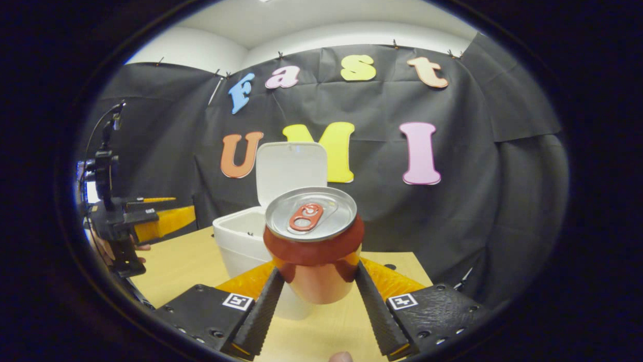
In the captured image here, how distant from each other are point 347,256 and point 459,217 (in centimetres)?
75.1

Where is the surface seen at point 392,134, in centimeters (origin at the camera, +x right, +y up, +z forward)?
(30.3, 22.9, 64.1)

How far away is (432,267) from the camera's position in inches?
22.10

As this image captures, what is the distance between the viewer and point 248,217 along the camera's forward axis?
0.359m

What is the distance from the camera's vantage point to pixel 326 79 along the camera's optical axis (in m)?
0.745

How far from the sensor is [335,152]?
0.723 metres

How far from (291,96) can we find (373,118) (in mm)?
476

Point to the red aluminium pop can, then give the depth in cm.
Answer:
(314, 243), 8.0 cm

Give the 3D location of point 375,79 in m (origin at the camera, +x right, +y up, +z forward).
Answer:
(0.275, 0.597, 0.662)

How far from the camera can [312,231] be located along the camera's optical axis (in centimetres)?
8.0

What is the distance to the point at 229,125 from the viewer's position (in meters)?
0.918

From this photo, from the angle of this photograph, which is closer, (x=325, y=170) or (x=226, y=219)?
(x=226, y=219)

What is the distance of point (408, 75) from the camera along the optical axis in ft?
1.922

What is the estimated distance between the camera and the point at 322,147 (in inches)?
14.87

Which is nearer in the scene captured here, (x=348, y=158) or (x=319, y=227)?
(x=319, y=227)

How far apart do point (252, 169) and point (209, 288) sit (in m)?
0.851

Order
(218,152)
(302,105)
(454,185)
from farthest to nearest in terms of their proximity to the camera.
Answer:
1. (218,152)
2. (302,105)
3. (454,185)

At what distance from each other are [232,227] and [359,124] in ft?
2.184
